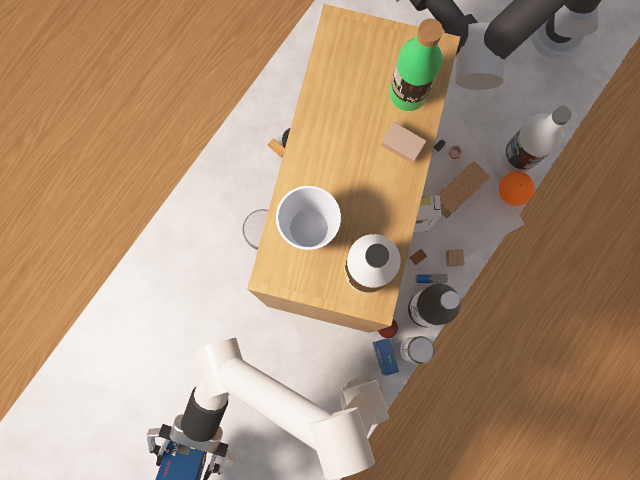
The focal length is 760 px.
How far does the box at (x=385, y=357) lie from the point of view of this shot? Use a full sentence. The box at (x=385, y=357) is at a depth of 1.5 m.
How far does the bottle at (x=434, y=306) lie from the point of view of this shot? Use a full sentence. The bottle at (x=434, y=306) is at a depth of 1.4 m.
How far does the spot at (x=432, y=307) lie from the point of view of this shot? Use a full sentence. The spot at (x=432, y=307) is at a depth of 1.4 m.
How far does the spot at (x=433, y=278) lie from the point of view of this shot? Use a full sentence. The spot at (x=433, y=278) is at a depth of 1.6 m.
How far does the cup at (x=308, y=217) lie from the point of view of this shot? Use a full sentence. The cup at (x=308, y=217) is at a depth of 1.1 m.
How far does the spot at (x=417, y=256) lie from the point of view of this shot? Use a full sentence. The spot at (x=417, y=256) is at a depth of 1.6 m.
